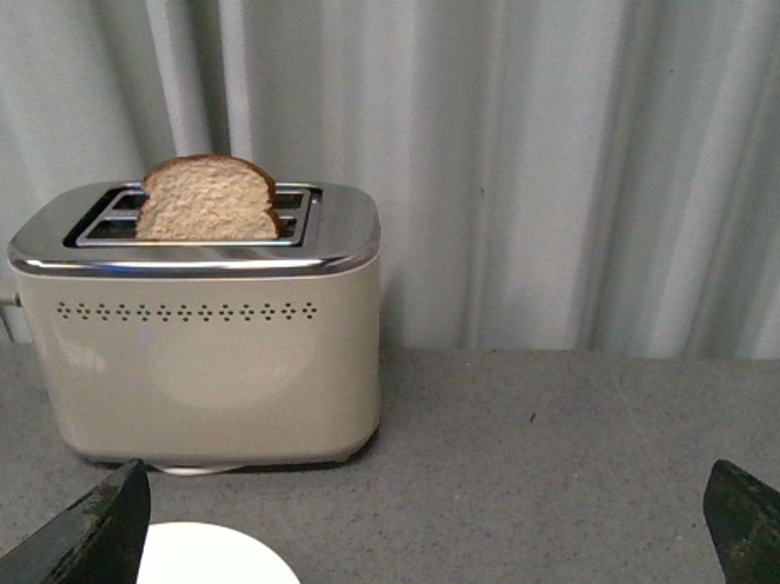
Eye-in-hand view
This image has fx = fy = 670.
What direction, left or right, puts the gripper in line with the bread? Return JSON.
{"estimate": "left"}
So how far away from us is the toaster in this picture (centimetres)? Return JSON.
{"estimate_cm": 44.2}
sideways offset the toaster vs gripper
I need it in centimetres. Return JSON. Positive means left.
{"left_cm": 11.7}
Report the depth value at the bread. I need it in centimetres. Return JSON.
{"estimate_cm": 44.9}
